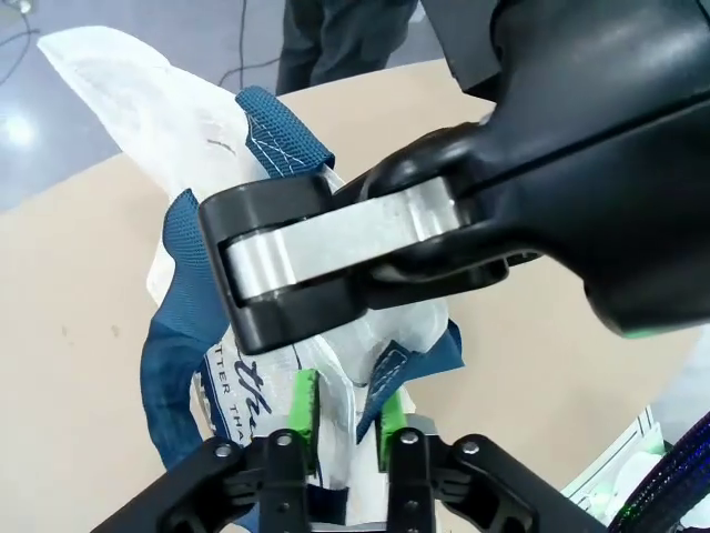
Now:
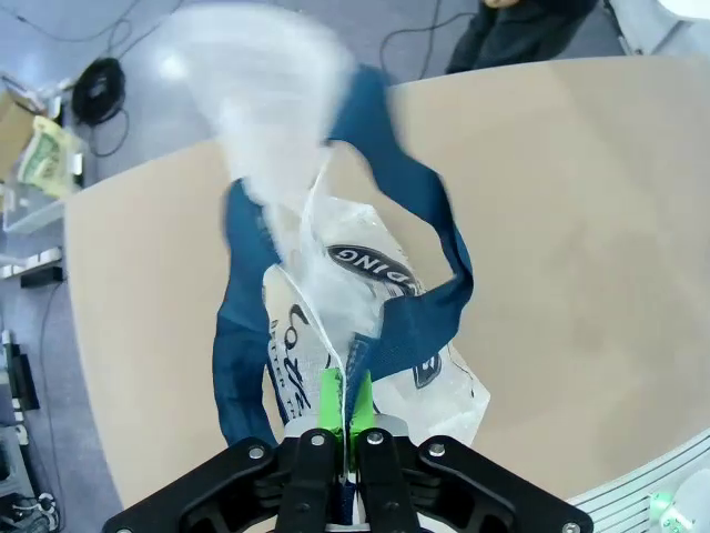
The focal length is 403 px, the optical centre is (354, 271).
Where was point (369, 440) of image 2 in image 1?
on the gripper
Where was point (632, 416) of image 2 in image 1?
[548, 432]
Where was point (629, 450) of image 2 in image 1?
[554, 466]
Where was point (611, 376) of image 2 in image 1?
[514, 398]
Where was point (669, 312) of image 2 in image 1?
[563, 313]
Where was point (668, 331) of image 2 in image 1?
[566, 333]
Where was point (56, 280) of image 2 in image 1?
out of view
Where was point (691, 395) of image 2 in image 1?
[607, 392]
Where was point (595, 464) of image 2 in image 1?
hidden
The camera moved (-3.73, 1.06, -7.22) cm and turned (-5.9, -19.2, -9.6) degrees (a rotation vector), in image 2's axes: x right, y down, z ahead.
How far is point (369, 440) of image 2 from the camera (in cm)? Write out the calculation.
In image 1: it moves with the camera, so can't triangulate
Depth by eye ≈ 10.2 cm
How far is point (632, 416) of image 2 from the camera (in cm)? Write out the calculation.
In image 1: (548, 432)
Lens distortion: too large to triangulate
Depth by eye ≈ 42.3 cm
